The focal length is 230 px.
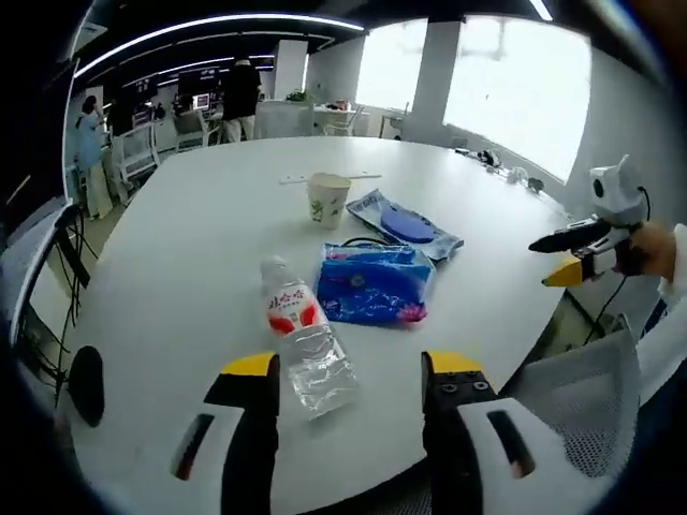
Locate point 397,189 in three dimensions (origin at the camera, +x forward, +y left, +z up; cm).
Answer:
(58.1, -12.7, 17.5)

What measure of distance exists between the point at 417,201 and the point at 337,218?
258 millimetres

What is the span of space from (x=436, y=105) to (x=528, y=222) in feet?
8.781

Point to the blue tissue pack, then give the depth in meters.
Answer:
[374, 288], 0.265 meters

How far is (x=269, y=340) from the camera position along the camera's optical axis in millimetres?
218

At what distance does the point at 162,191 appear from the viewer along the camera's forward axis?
1.483 feet

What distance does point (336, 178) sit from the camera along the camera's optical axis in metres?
0.374

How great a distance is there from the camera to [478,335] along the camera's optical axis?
0.821 ft

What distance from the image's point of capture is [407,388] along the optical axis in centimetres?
19.4

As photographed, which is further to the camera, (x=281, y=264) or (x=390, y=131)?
(x=390, y=131)

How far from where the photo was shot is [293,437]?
0.474 feet

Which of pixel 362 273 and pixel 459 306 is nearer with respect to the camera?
pixel 362 273

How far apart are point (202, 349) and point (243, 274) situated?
12.1 cm

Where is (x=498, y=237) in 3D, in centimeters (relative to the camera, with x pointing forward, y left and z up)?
(46.9, -36.4, 4.2)

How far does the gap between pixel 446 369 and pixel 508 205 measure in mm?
851

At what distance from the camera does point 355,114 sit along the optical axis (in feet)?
9.023

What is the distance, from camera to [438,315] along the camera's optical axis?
27.2 centimetres

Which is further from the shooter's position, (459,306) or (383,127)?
(383,127)
